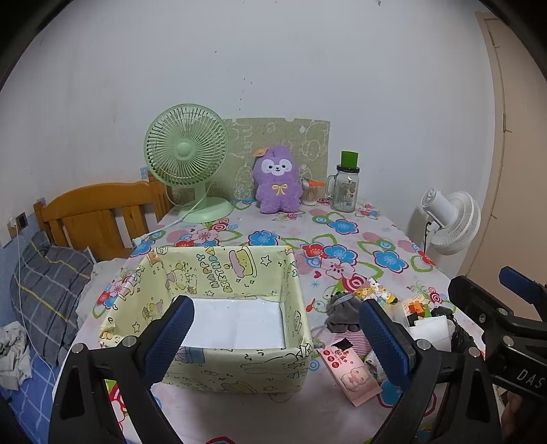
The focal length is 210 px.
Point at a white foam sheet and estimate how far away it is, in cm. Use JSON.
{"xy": [223, 322], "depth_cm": 26.7}
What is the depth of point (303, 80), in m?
0.554
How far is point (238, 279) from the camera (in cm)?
28.3
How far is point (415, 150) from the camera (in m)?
0.687
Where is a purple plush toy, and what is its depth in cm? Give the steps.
Location: (276, 170)
Edges: (257, 183), (297, 177)
Apparent span = sqrt((297 - 257)**2 + (183 - 177)**2) = 40 px
Real span ~ 12.1 cm
Distance = focal length * real span / apparent span = 210 * 12.1 / 40 = 63.5 cm
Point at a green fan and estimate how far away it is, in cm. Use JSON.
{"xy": [187, 142], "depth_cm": 42.1}
